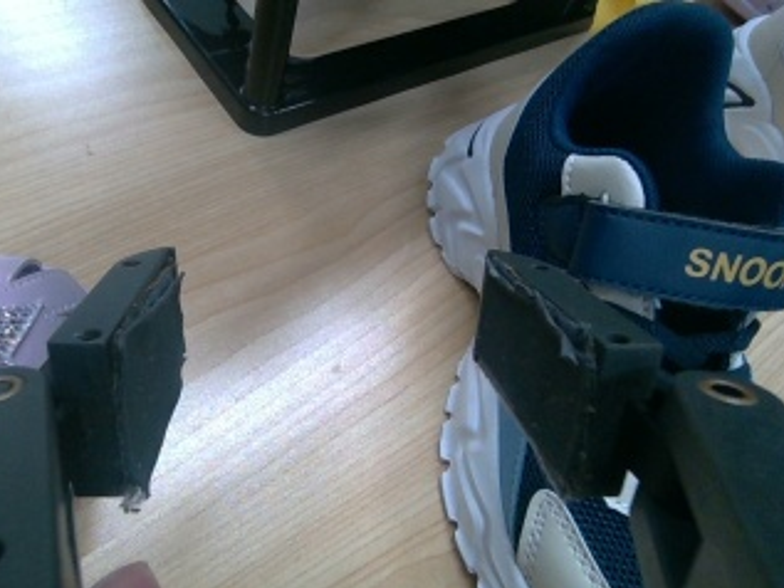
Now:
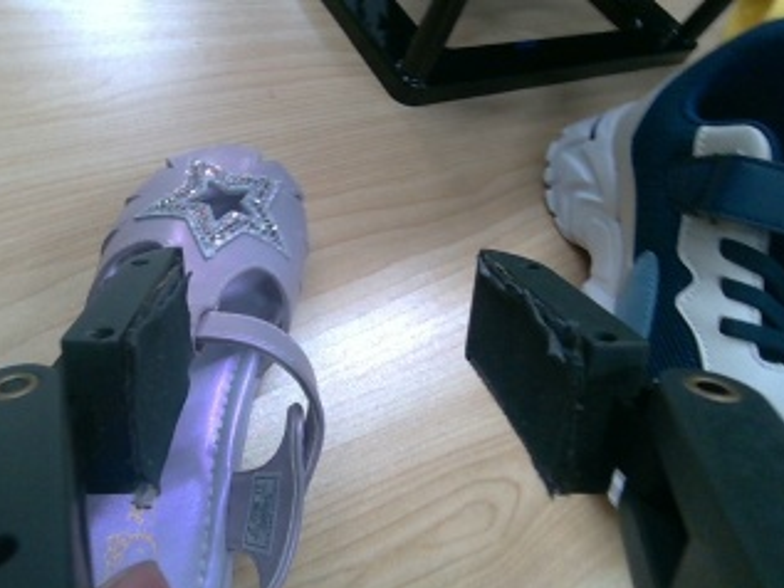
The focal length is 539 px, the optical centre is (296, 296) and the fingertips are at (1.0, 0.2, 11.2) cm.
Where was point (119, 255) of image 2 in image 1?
out of view
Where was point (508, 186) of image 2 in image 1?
[385, 219]
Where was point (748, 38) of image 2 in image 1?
[613, 34]
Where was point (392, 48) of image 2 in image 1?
[231, 71]
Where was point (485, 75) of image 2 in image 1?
[352, 84]
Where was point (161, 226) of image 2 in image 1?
out of view
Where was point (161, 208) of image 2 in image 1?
out of view
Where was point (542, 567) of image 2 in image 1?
out of view
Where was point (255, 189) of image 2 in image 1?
out of view
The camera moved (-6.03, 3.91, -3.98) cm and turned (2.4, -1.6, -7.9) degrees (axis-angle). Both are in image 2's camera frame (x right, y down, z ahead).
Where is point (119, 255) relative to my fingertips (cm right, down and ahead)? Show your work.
In image 1: out of view, so can't triangulate
Estimated depth ≈ 15.7 cm
Right of the camera = (x - centre x) · depth / focal length = (119 - 296) · 15.7 / 539 = -5.2 cm
Down from the camera = (y - centre y) · depth / focal length = (255 - 296) · 15.7 / 539 = -1.2 cm
From the fingertips = (right, down, depth) - fingertips = (-5.2, -1.2, 15.7) - (1.0, 0.2, 11.2) = (-6.2, -1.4, 4.5) cm
Between the fingers? no
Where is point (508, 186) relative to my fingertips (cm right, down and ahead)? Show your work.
In image 1: (385, 219)
Lens distortion: small
Without the rotation = (385, 219) rotated by (-2.4, 1.6, 7.9) degrees = (408, 255)
Disparity in x = 408 - 508 = -100 px
Pixels from centre = 408 - 296 = 112 px
Depth = (focal length · move right - pixels from centre · move ahead) / disparity = (539 · (-6.03) - 112 · (-3.98)) / (-100) = (-3250.17 - (-445.76)) / (-100) = -2804.41 / (-100) = 28.0 cm
Right of the camera = (x - centre x) · depth / focal length = (508 - 296) · 28.0 / 539 = 11.0 cm
Down from the camera = (y - centre y) · depth / focal length = (186 - 296) · 28.0 / 539 = -5.7 cm
From the fingertips = (right, down, depth) - fingertips = (11.0, -5.7, 28.0) - (1.0, 0.2, 11.2) = (10.0, -5.9, 16.8) cm
Between the fingers? no
